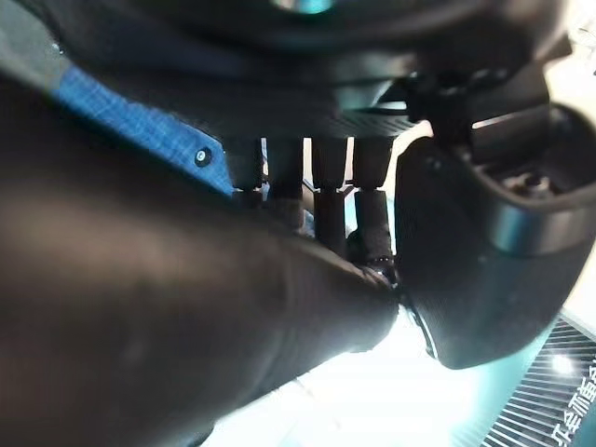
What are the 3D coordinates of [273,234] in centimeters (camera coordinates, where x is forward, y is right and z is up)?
(7.3, -1.0, 0.0)

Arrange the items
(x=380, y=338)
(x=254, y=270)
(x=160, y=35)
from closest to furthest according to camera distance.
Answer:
(x=160, y=35) < (x=254, y=270) < (x=380, y=338)

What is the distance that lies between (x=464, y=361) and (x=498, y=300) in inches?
1.28

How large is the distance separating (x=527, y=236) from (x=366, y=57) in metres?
0.040

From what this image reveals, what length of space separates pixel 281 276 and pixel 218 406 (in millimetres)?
31

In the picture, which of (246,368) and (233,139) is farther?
(233,139)

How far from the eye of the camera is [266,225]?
0.239 feet

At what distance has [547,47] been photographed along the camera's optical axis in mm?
44

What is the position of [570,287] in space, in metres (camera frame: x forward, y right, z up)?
(0.057, 0.052, -0.011)

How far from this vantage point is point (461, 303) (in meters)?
0.067

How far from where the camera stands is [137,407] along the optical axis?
4.7 centimetres

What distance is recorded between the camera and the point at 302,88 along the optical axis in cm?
5.2

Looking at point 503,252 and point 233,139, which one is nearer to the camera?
point 503,252

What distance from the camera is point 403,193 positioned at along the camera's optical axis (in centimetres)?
7.3

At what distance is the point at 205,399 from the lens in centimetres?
5.8

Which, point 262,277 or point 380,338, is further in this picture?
point 380,338

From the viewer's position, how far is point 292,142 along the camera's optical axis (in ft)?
0.385

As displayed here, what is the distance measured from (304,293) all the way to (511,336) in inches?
2.04

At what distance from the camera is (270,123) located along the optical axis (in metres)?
0.071

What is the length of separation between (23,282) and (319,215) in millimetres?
106

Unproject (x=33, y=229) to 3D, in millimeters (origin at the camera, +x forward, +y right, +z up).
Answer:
(37, -36, 1)

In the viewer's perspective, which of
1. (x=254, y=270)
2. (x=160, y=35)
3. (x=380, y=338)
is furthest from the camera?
(x=380, y=338)
